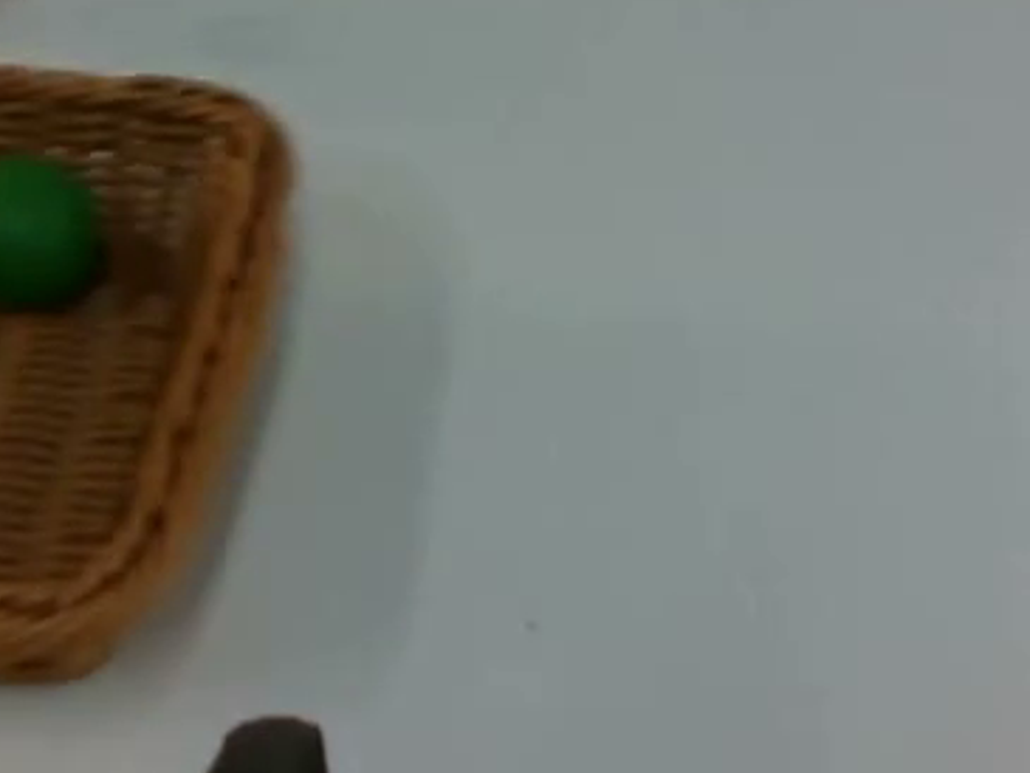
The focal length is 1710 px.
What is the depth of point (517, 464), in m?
0.48
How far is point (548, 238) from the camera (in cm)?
53.6
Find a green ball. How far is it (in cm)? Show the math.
Location: (21, 218)
Opposite edges: (22, 156), (22, 308)
Apparent size = 308 − 156 = 152 px
Actual size ≈ 4.3 cm
Distance = focal length × actual size ÷ apparent size = 1710 × 4.3 ÷ 152 = 48.4 cm
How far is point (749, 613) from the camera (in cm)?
44.7
